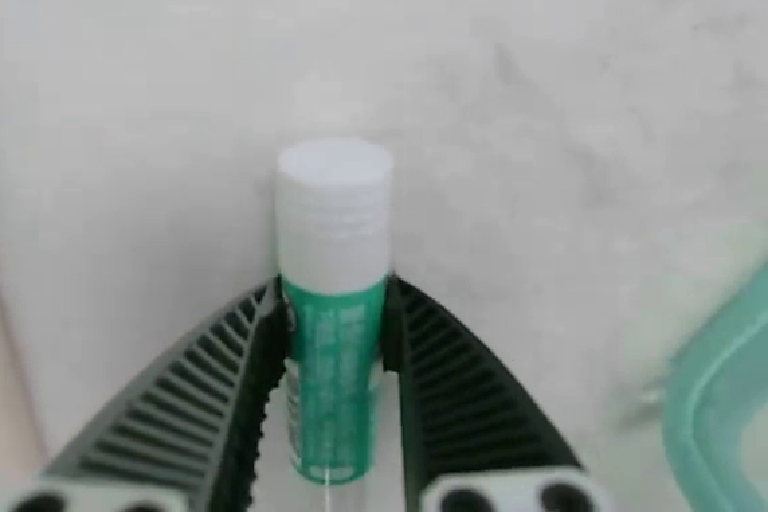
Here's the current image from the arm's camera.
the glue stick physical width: 1.8 cm
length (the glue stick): 7.3 cm
